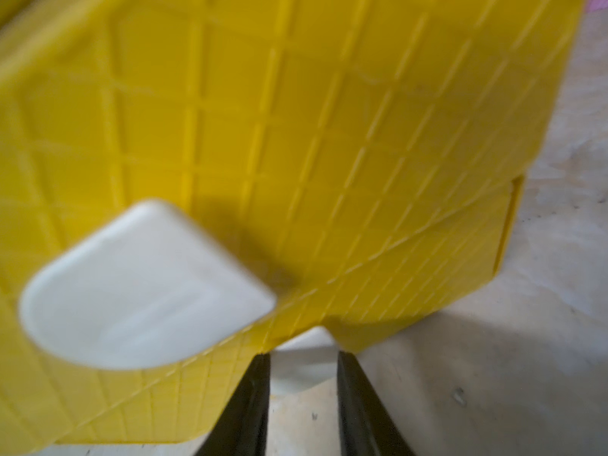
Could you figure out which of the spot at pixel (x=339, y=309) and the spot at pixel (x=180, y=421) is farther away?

It would be the spot at pixel (x=180, y=421).

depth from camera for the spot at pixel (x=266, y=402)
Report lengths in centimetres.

Roughly 8.2 cm.

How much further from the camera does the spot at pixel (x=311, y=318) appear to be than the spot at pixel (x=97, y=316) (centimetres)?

The gap is 4.3 cm.

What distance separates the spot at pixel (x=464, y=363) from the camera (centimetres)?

11.7 cm from the camera.

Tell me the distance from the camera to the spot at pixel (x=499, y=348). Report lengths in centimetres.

Roughly 11.6 cm.

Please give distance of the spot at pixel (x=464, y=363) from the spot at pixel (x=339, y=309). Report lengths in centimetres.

~7.0 cm

